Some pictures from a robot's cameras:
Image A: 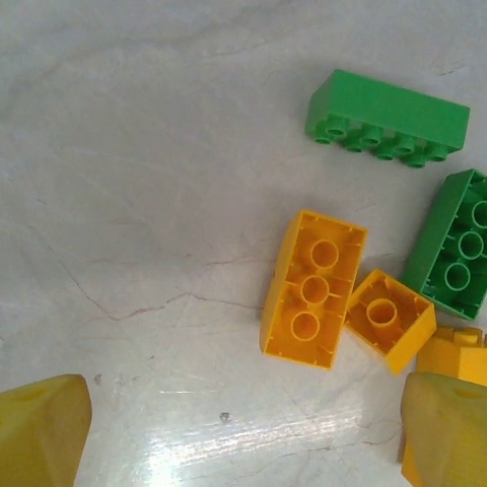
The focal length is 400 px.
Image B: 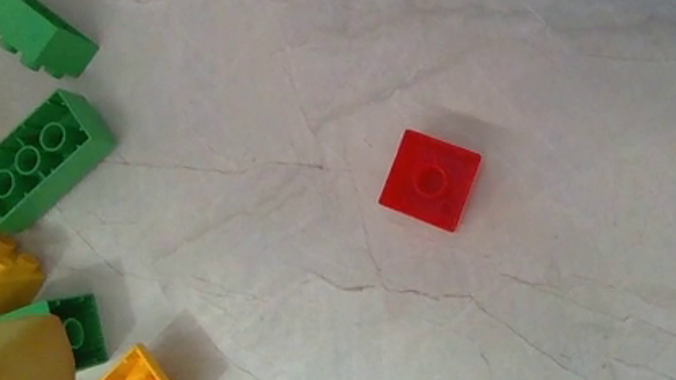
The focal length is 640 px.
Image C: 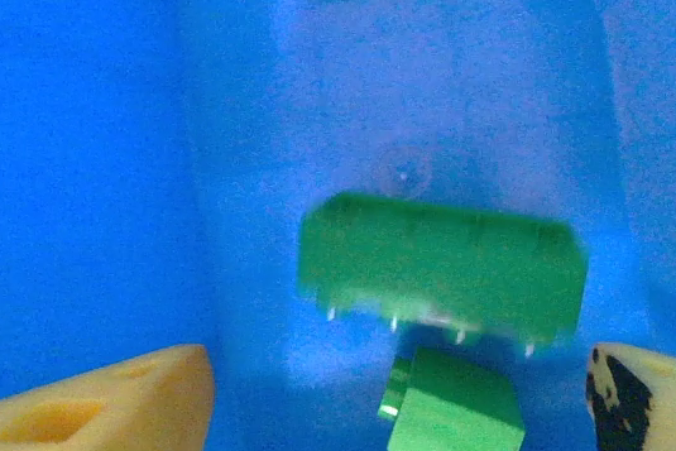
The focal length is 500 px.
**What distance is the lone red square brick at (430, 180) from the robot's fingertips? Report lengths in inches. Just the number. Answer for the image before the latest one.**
6.2

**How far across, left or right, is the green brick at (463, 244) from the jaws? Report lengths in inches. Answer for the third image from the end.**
4.2 to the right

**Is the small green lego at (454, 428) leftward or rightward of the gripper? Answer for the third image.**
right

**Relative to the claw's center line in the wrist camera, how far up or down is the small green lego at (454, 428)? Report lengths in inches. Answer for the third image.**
1.2 down

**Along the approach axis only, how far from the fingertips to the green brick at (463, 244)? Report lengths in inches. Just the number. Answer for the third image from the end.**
4.0

